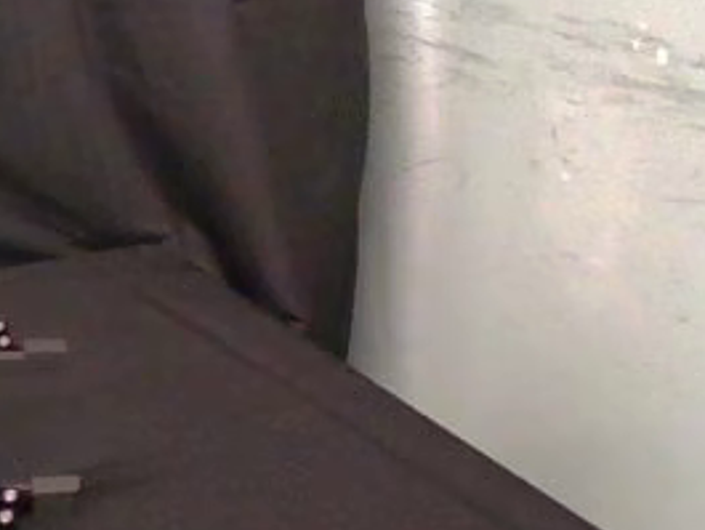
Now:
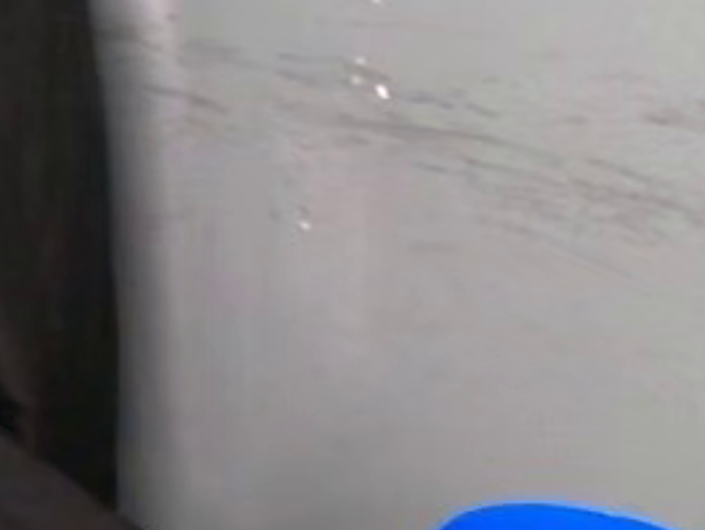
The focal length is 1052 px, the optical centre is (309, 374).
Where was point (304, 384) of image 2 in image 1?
[545, 322]
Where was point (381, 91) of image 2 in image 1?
[661, 56]
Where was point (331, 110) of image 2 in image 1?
[606, 70]
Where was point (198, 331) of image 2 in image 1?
[439, 267]
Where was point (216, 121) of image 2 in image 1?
[484, 73]
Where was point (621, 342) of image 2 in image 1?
out of view
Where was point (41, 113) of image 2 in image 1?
[335, 59]
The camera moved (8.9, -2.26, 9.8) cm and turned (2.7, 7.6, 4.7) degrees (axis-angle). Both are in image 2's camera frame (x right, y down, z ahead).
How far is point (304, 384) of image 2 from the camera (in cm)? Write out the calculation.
Same point in image 1: (545, 322)
Lens distortion: small
Corrected for the turn = (545, 322) rotated by (-2.7, -7.6, -4.7) degrees = (399, 359)
Parallax in x = 399 - 304 = 95 px
Pixels from centre = 399 - 309 = 90 px
Depth = (focal length · move right - pixels from centre · move ahead) / parallax = (1052 · 8.9 - 90 · 9.8) / 95 = (9362.8 - 882) / 95 = 8480.8 / 95 = 89.3 cm
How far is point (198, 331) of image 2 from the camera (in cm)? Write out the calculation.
Same point in image 1: (439, 267)
Lens distortion: small
Corrected for the turn = (439, 267) rotated by (-2.7, -7.6, -4.7) degrees = (292, 313)
Parallax in x = 292 - 198 = 94 px
Pixels from centre = 292 - 309 = -17 px
Depth = (focal length · move right - pixels from centre · move ahead) / parallax = (1052 · 8.9 - (-17) · 9.8) / 94 = (9362.8 - (-166.6)) / 94 = 9529.4 / 94 = 101.4 cm
